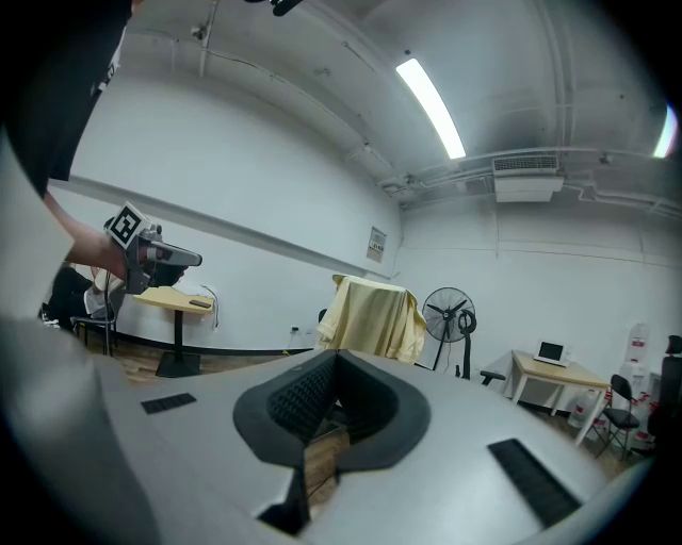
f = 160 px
<question>How far is the spot at 193,270 from where the picture was taken? Tell me briefly.</question>
<answer>The camera is 1.29m from the spot at 193,270.</answer>
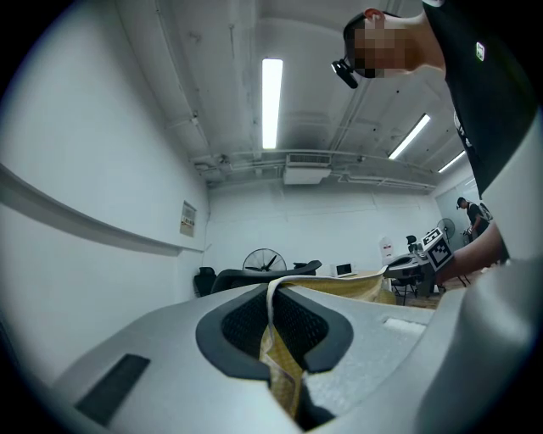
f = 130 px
<question>How far is the spot at 204,183 from where the picture was taken? Tell me briefly.</question>
<answer>The camera is 2.76m from the spot at 204,183.</answer>
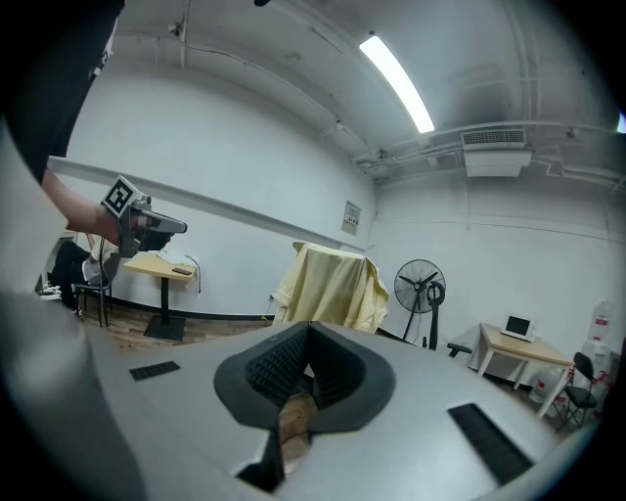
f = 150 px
<question>How far is the spot at 354,250 from where the picture was taken? Tell me briefly.</question>
<answer>The camera is 2.94m from the spot at 354,250.</answer>
